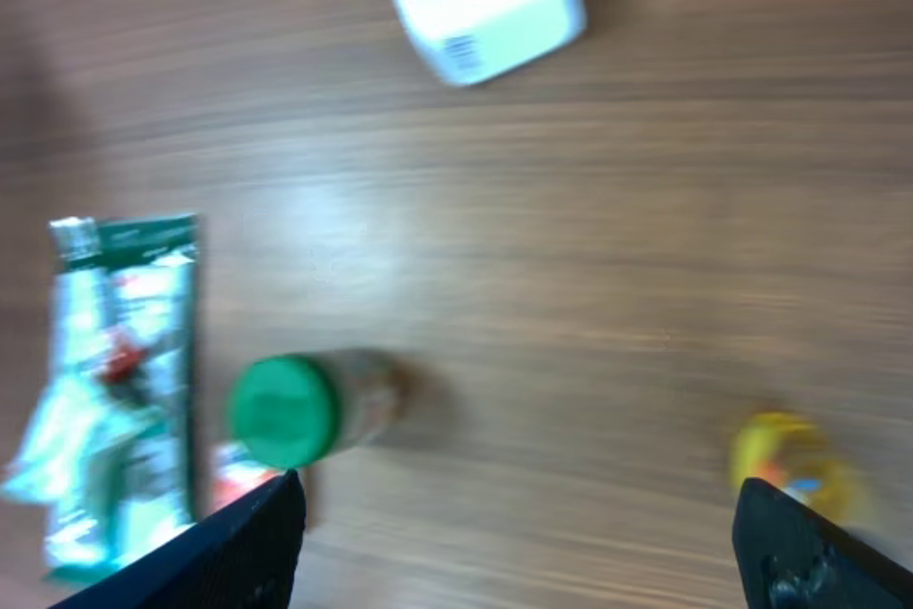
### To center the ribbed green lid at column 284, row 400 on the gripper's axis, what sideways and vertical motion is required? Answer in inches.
5.1 to the left; 4.1 down

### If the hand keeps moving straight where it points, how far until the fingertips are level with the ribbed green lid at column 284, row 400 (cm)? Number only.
18.0

